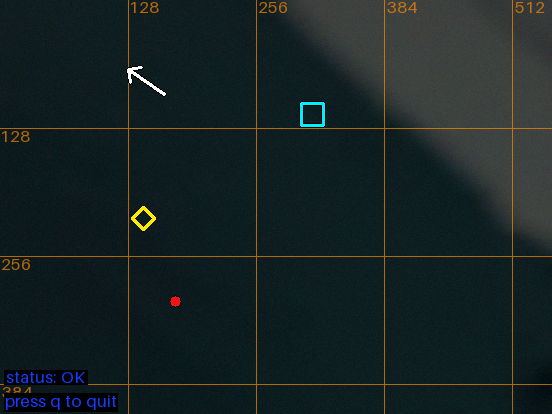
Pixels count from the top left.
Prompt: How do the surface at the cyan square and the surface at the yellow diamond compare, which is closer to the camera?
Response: surface at the yellow diamond

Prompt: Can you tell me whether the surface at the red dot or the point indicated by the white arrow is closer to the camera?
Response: surface at the red dot

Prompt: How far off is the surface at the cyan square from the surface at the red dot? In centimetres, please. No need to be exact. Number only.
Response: 24

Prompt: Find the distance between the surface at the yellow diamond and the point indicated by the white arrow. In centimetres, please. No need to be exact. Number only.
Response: 14

